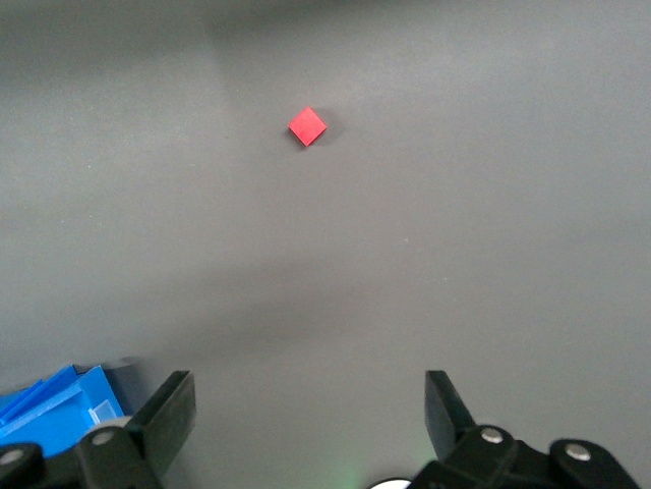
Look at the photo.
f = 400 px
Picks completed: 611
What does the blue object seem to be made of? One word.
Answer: Plastic
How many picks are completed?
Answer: 611 picks are completed.
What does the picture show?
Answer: A small red cube lies on a plain gray surface, with black gripper fingers and part of a blue object at the bottom.
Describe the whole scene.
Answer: The view is of a mostly bare gray surface with a small red cube near the top. Two black gripper fingers with metal screws reach in from the bottom corners. A blue object is partly visible at the lower left, behind the left finger.
Find the real distance, not the image one, between point (x=303, y=71) and the empty blue bin located at (x=61, y=397). Tell me briefly.
Answer: Somewhere around 0.54 metres.
